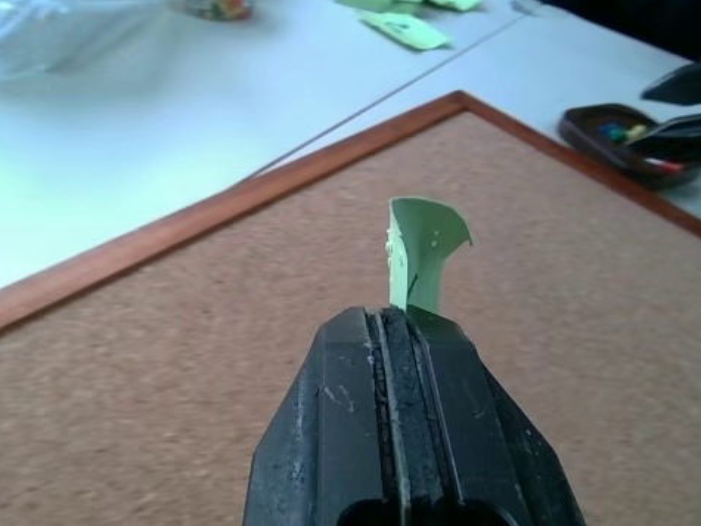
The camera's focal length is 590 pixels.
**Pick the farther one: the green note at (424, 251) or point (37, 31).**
Point (37, 31)

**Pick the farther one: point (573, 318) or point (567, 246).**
Point (567, 246)

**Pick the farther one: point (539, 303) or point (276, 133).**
Point (276, 133)

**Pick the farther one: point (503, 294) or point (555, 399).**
Point (503, 294)

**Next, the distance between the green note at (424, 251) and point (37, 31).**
31.5 cm

